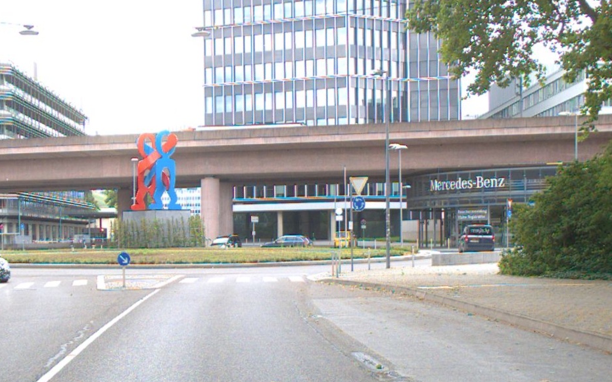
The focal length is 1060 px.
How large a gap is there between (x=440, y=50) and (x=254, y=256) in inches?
865

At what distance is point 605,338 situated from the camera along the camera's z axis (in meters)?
14.7

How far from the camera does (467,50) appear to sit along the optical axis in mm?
39762

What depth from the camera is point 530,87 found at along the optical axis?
3972 centimetres

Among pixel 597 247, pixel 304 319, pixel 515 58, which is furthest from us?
pixel 515 58

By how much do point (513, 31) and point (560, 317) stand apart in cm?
1785

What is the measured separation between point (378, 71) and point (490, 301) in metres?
26.4

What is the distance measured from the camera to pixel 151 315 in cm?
2159

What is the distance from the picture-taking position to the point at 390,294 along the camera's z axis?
2832 centimetres

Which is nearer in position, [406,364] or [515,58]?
[406,364]

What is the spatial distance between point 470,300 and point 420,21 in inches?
620

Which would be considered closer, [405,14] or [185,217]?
[405,14]

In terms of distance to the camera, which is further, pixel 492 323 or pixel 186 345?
pixel 492 323

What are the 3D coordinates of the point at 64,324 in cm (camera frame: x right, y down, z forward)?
(-436, 231, 1890)

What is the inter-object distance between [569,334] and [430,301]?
9235 millimetres

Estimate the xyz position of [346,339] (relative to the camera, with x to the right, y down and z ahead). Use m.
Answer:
(0.65, 2.28, 17.13)

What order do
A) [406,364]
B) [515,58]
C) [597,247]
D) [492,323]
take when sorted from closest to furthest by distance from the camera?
[406,364] → [492,323] → [597,247] → [515,58]

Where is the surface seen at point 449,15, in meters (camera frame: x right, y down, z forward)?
(4.42, -5.16, 33.31)

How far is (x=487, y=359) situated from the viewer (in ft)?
45.2

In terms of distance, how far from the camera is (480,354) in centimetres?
1429

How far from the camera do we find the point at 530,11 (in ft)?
130

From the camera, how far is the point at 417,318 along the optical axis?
67.0ft

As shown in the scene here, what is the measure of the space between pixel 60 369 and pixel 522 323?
29.3 ft
